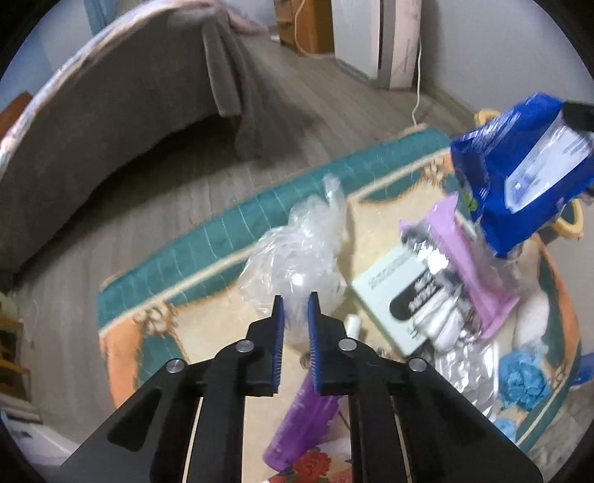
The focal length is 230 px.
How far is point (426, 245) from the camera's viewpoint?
0.153m

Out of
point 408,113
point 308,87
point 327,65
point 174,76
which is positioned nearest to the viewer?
point 174,76

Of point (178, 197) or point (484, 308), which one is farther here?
point (178, 197)

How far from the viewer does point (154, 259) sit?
19.7cm

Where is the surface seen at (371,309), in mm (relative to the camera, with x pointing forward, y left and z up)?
(152, -53, -45)

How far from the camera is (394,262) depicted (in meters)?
0.162

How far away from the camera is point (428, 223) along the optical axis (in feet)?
0.491

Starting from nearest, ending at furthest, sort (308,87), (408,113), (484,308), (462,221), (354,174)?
(484,308), (462,221), (354,174), (408,113), (308,87)

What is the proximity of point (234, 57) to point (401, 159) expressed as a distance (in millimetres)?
458

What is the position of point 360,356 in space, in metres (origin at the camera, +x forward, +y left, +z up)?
(0.072, -0.022, -0.039)

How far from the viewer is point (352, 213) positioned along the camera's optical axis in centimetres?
20.2

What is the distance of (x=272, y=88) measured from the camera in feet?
2.708

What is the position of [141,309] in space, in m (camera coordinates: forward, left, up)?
(0.175, 0.149, -0.061)

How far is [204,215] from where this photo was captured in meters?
0.526

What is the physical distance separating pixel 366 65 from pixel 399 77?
0.502 ft

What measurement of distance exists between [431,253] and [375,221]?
63 mm

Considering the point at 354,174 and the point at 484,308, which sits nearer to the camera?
the point at 484,308

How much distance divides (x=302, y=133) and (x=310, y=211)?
566mm

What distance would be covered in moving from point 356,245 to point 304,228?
6.0 cm

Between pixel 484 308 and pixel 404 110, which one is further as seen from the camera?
pixel 404 110

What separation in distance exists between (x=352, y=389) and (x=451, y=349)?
13.3 centimetres

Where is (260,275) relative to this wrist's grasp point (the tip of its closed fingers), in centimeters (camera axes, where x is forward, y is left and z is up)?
(0.7, 2.3, 1.6)

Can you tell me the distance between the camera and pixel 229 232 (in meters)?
0.200

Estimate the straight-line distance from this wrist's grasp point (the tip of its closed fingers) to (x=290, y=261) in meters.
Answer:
0.027

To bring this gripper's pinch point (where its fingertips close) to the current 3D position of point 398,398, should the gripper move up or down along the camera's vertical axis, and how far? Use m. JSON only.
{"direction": "down", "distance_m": 0.017}

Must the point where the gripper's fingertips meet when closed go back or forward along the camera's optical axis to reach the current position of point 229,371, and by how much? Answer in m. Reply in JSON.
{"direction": "back", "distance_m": 0.068}

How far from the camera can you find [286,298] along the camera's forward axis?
123 millimetres
